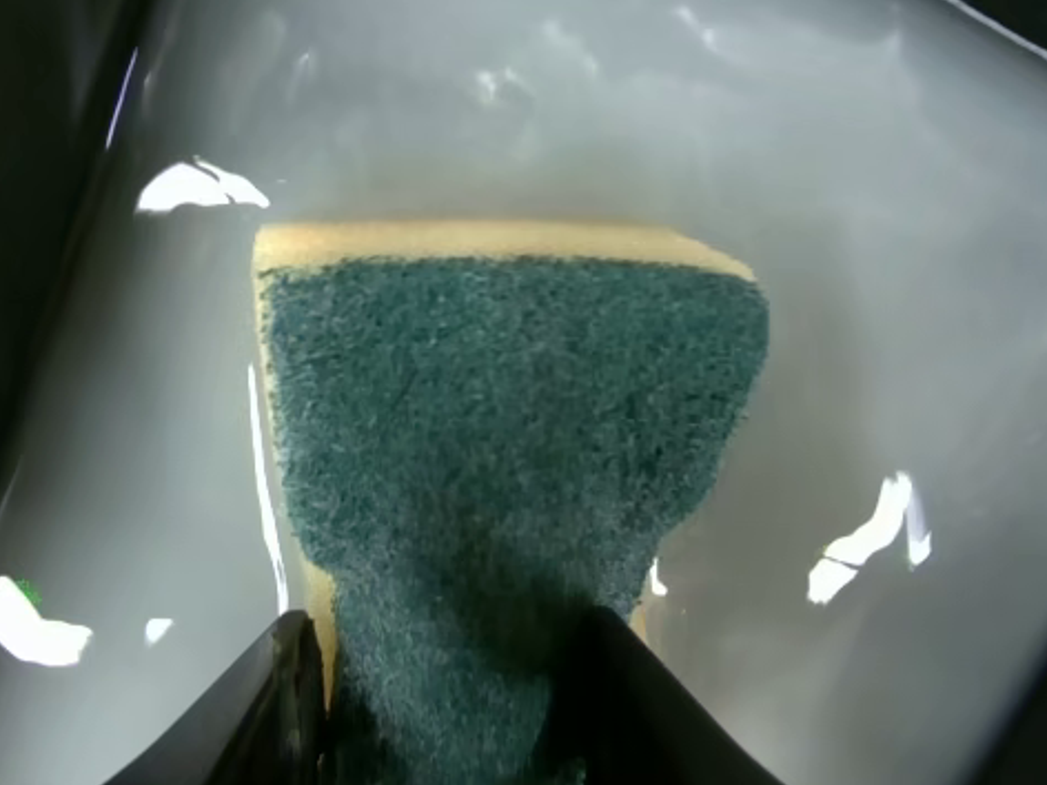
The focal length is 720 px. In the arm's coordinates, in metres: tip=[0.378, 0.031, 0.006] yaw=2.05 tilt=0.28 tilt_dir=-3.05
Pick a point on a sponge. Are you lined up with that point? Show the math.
Sponge: at (511, 360)
Spot straight below the gripper: (433, 594)
Gap right in the picture ~ 0.006 m
Gap up in the picture ~ 0.040 m
Picture right, in the arm's axes = (cos(yaw), sin(yaw)) = (cos(2.05), sin(2.05)) = (-0.461, 0.887)
Picture up, in the arm's axes = (-sin(yaw), cos(yaw)) = (-0.887, -0.461)
Move = gap right * picture right + gap up * picture up = 0.006 * (-0.461, 0.887) + 0.040 * (-0.887, -0.461) = (-0.038, -0.013) m
Target = tip + move = (0.378, 0.031) + (-0.038, -0.013) = (0.340, 0.018) m
Distance to move = sqrt((-0.038)**2 + (-0.013)**2) = 0.040 m
Lined up (within 0.02 m)? 0.040 >= 0.02, so no
